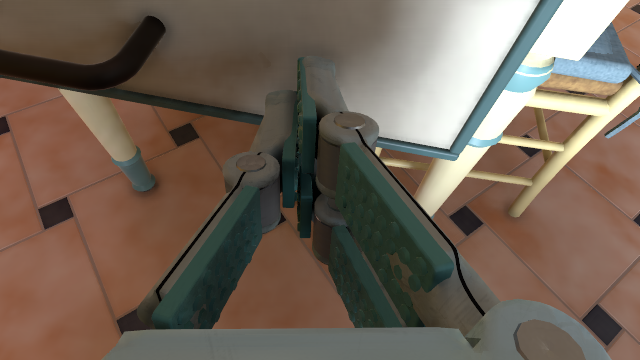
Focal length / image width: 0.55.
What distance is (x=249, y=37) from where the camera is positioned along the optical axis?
14.1cm

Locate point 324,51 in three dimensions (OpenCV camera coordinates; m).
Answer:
(0.002, -0.050, 0.140)

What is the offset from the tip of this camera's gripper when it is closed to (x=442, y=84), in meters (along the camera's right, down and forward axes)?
(0.057, -0.021, 0.014)

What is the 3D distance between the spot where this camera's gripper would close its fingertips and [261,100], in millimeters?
49

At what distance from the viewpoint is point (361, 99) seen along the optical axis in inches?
6.21

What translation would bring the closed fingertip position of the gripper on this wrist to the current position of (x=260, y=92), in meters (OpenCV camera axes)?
(-0.020, -0.023, 0.036)

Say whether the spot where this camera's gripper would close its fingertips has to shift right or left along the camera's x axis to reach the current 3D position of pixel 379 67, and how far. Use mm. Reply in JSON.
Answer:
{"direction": "right", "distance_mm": 31}

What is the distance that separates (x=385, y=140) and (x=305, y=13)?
72mm

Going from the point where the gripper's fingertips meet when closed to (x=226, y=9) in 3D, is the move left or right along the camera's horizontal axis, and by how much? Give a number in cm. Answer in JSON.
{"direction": "left", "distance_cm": 2.7}

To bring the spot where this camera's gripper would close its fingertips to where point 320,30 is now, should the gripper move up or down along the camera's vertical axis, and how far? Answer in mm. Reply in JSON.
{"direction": "up", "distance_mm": 38}

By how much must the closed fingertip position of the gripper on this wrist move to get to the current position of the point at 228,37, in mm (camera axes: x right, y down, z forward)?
(-29, -40, 14)

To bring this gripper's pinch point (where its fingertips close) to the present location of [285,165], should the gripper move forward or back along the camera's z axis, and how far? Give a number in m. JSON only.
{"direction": "back", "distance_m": 0.030}

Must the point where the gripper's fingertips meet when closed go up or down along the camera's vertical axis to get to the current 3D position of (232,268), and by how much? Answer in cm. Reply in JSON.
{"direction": "down", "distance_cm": 3.7}

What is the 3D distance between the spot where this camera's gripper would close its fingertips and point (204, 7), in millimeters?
59

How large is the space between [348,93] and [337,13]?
0.037 m

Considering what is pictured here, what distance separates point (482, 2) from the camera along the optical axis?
4.50 inches

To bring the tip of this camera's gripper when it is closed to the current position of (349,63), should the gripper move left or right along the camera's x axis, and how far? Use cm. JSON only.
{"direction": "right", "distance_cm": 2.0}

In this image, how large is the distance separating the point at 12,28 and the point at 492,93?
209mm

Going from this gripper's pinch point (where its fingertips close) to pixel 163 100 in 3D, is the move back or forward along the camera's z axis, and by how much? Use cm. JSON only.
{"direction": "forward", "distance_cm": 5.0}

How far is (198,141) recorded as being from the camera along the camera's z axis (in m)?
1.006
